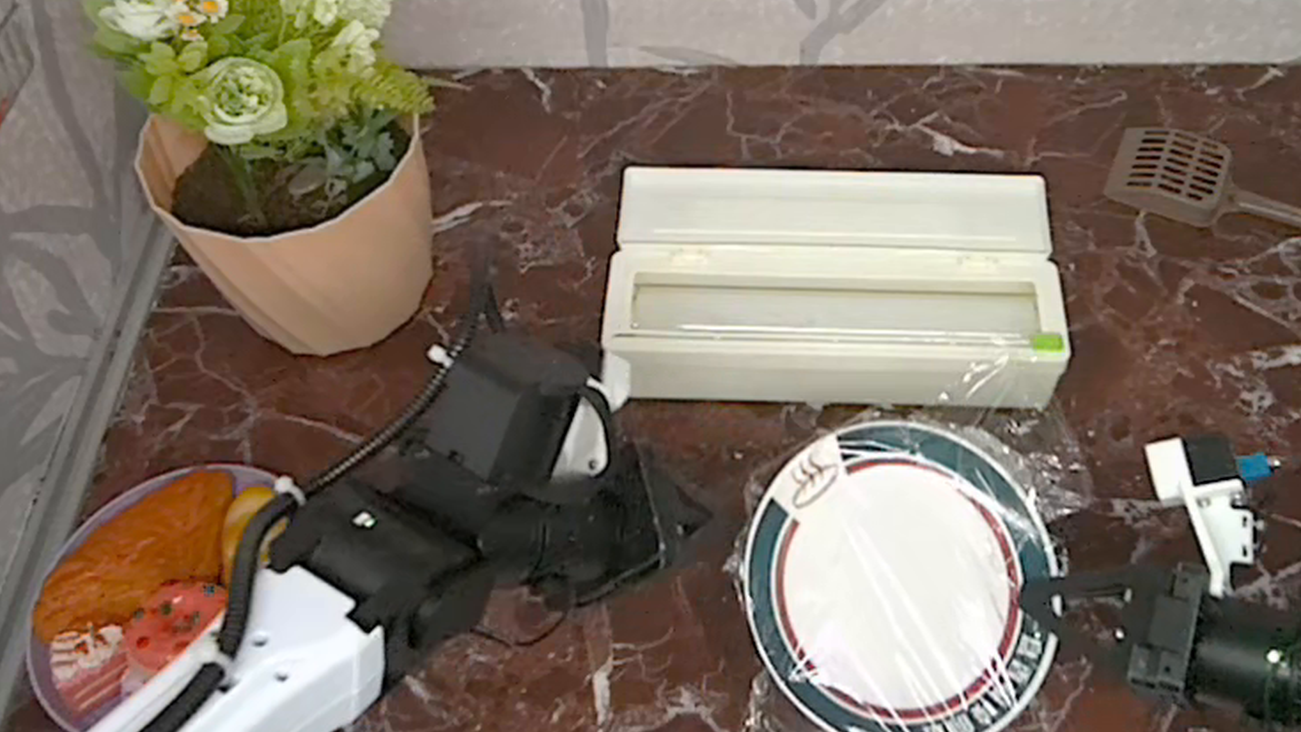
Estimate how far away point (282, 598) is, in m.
0.544
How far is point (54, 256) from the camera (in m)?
1.054
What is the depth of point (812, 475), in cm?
74.9
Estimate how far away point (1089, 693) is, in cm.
86.8
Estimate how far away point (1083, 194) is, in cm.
115.6
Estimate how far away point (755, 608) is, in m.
0.708
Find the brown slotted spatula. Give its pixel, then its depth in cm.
(1184, 178), 112.2 cm
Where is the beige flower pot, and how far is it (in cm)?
(353, 279), 93.2 cm
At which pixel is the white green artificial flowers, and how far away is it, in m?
(252, 50), 0.856 m
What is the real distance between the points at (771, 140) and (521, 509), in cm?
57.9
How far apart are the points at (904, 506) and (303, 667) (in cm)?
35.5
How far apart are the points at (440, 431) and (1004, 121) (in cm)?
72.0
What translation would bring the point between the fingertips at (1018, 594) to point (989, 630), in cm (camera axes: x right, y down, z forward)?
-1.7, 1.9, -0.4
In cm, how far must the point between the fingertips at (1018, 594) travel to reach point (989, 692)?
5.6
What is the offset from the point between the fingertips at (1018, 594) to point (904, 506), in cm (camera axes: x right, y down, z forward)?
-6.2, -4.6, 1.7
